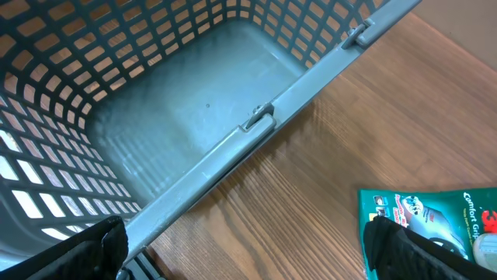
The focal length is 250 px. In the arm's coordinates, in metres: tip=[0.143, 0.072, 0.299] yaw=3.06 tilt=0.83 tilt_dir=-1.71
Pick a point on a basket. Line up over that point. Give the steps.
Basket: pixel (232, 144)
Going straight down, the gripper lands at: (234, 235)
Gap right in the picture: about -0.007 m
Gap up in the picture: about 0.055 m
Picture right, in the arm's axes = (cos(yaw), sin(yaw)) = (cos(3.06), sin(3.06)) = (-0.997, 0.082)
Picture up, in the arm's axes = (-sin(yaw), cos(yaw)) = (-0.082, -0.997)
Move = gap right * picture right + gap up * picture up = -0.007 * (-0.997, 0.082) + 0.055 * (-0.082, -0.997) = (0.002, -0.055) m
New position = tip + move = (0.143, 0.072) + (0.002, -0.055) = (0.145, 0.017) m
Length of the move = sqrt(0.002^2 + (-0.055)^2) = 0.055 m
Lined up before moving (within 0.02 m)? 0.055 >= 0.02, so no
